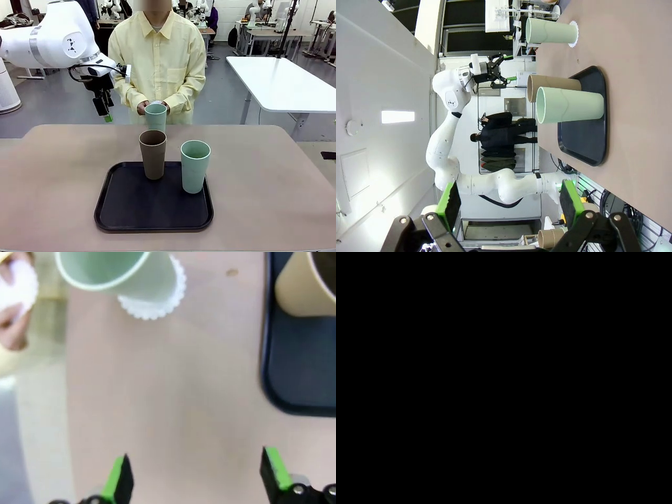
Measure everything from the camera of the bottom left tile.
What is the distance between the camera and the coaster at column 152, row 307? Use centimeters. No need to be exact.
31 centimeters
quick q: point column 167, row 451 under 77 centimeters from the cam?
yes
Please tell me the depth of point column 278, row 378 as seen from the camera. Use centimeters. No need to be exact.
29 centimeters
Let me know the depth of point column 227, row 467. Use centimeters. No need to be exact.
33 centimeters
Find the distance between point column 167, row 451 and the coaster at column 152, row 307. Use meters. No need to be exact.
0.21 meters
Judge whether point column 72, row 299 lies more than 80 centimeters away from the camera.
no
